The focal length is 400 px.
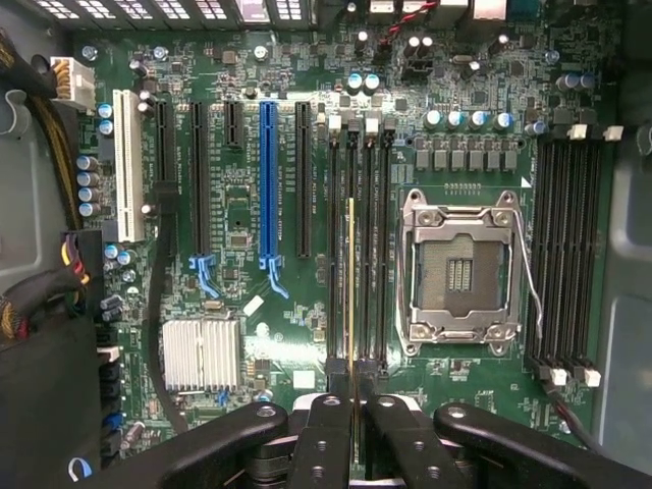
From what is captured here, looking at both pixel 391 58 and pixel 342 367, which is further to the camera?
pixel 391 58

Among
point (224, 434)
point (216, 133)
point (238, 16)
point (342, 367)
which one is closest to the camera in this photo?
point (224, 434)

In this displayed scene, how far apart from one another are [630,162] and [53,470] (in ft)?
1.150

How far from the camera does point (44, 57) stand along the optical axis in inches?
8.65

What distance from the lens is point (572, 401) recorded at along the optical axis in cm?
25.5

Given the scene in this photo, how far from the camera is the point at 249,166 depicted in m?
0.240

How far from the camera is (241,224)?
0.799 feet

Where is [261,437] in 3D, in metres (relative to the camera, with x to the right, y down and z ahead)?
(-0.015, 0.044, 0.094)

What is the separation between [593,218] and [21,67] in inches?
12.14

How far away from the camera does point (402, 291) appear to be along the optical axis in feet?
0.804

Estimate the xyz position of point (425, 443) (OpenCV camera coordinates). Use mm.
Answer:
(22, 42, 86)

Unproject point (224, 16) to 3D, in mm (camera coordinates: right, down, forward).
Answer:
(-55, -127, 216)

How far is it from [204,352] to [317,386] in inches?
2.89

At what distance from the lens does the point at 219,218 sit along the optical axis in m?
0.243

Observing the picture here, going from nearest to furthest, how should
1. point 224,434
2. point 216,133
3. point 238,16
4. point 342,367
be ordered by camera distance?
point 224,434
point 342,367
point 238,16
point 216,133

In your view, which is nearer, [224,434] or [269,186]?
[224,434]

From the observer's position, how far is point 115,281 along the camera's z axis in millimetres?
247

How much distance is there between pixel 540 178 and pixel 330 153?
0.125m

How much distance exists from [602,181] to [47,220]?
1.071ft

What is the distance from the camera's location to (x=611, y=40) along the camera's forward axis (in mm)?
233

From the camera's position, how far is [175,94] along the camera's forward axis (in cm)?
23.6

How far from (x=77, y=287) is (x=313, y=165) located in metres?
0.141
